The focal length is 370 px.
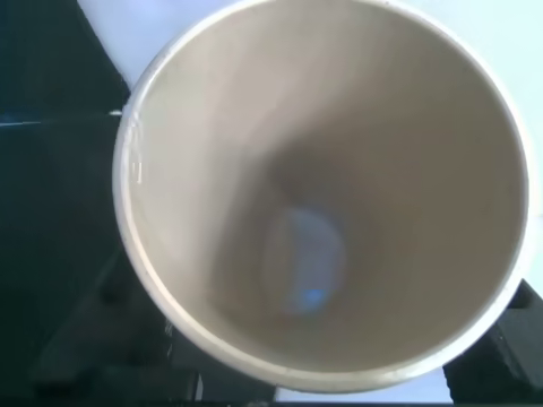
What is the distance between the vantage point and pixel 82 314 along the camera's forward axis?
0.243ft

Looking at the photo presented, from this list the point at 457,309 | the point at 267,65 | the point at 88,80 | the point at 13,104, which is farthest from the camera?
the point at 88,80

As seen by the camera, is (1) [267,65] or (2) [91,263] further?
(2) [91,263]

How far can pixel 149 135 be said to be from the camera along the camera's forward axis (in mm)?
77

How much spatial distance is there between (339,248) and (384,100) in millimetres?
60

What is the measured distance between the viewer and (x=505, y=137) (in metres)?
0.074

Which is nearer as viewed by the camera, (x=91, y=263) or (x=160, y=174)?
(x=160, y=174)

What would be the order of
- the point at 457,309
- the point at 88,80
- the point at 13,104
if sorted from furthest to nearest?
1. the point at 88,80
2. the point at 13,104
3. the point at 457,309

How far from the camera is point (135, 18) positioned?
1.026ft

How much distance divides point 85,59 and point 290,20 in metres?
0.264

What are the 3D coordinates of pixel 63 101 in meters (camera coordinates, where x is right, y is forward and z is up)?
(-0.152, 0.268, 0.075)

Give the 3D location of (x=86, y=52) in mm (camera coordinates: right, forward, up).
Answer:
(-146, 291, 120)

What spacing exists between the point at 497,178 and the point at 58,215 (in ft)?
0.858

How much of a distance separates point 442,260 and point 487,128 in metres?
0.032

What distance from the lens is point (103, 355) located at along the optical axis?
0.067 meters

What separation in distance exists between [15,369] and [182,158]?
20.4 cm

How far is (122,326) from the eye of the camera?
0.073 metres

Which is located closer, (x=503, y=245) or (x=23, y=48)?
(x=503, y=245)

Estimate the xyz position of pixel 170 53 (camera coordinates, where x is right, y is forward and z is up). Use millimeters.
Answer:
(-20, 73, 30)

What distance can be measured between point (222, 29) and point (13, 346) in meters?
0.229

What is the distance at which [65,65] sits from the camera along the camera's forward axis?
0.895 ft

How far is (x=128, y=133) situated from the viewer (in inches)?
2.68

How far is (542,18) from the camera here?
0.318 metres
